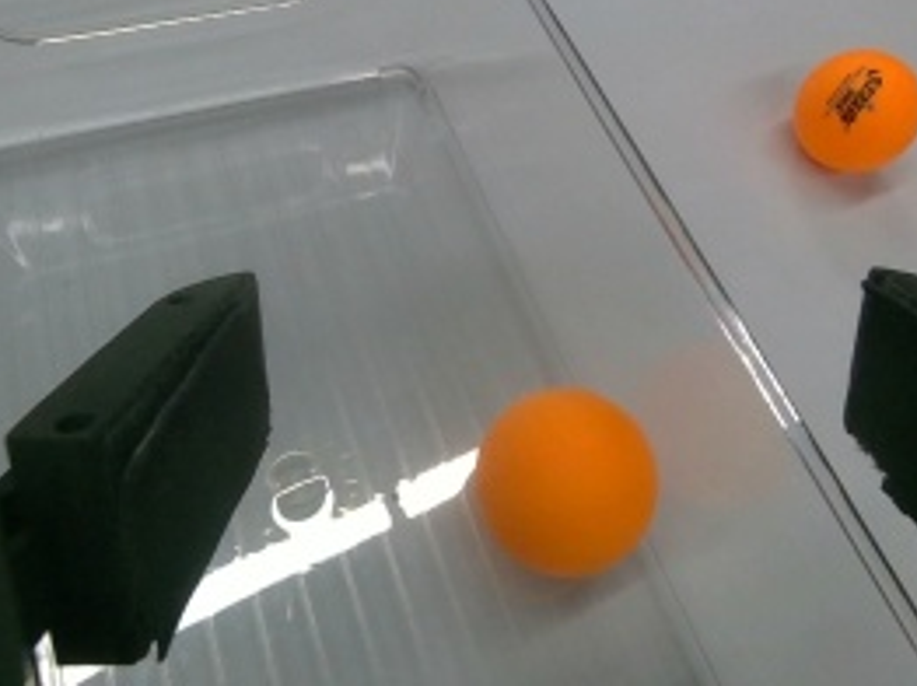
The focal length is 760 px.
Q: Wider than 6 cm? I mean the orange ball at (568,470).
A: no
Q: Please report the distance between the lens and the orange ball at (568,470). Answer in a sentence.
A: The orange ball at (568,470) has a depth from the camera of 15.7 cm.
